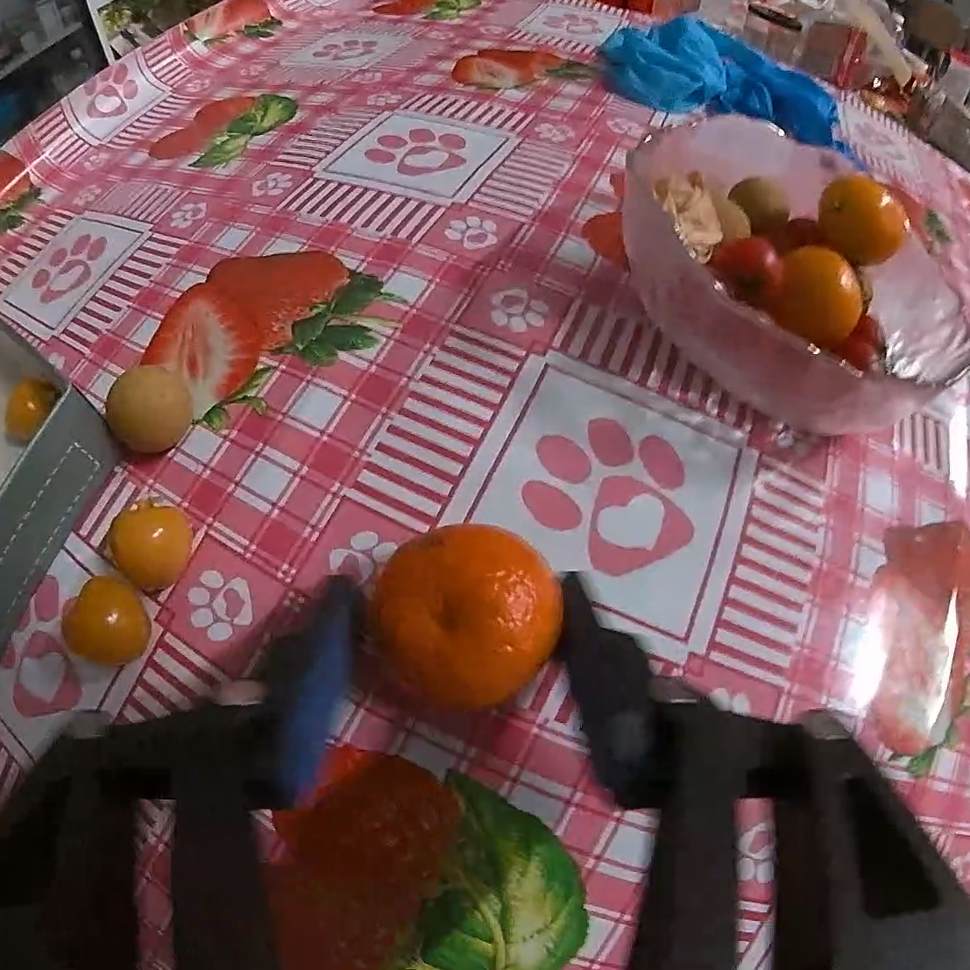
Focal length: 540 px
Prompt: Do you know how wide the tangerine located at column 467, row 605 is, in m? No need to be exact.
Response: about 0.04 metres

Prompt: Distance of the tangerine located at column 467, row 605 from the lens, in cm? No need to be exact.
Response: about 10 centimetres

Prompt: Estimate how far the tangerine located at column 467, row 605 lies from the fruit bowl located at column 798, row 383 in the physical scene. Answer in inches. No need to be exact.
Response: about 4 inches

